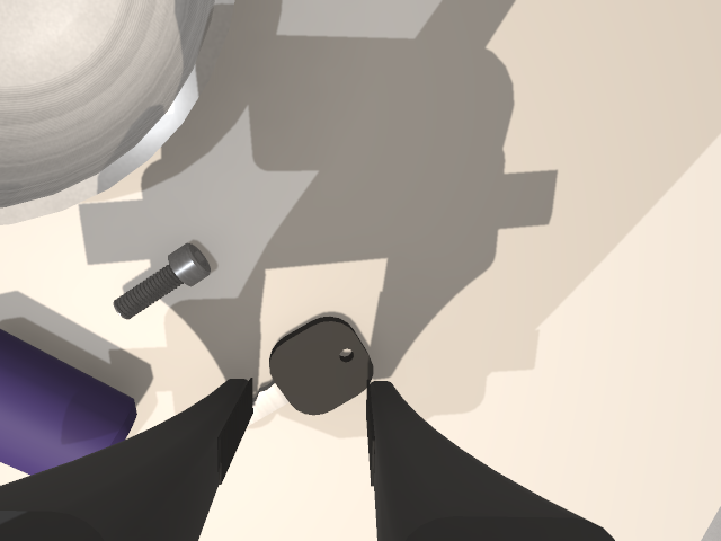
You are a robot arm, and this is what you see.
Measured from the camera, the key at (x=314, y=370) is 13 cm away.
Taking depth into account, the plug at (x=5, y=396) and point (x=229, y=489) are 7 cm apart.
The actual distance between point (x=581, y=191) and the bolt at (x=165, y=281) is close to 11 cm.
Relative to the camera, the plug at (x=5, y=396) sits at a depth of 10 cm.
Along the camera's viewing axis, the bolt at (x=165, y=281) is 11 cm out.
